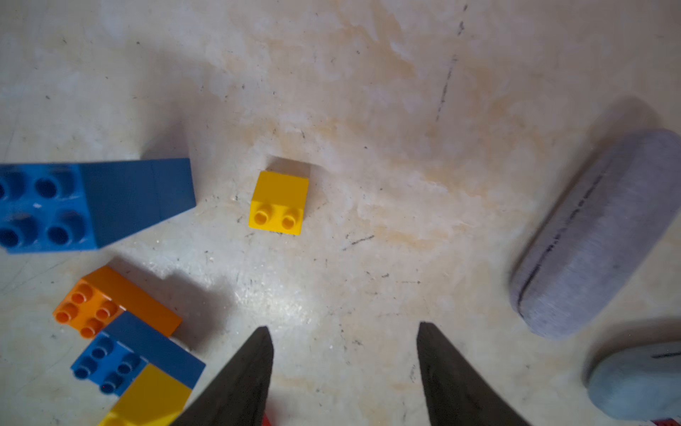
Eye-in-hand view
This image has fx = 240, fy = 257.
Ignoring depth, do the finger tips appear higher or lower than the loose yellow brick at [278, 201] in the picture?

Lower.

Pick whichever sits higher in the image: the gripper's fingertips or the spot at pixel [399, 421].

The gripper's fingertips.

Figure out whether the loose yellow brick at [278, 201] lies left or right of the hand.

Left.

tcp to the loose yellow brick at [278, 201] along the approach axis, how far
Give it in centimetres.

7.0 centimeters.

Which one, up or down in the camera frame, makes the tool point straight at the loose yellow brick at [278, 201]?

Up.

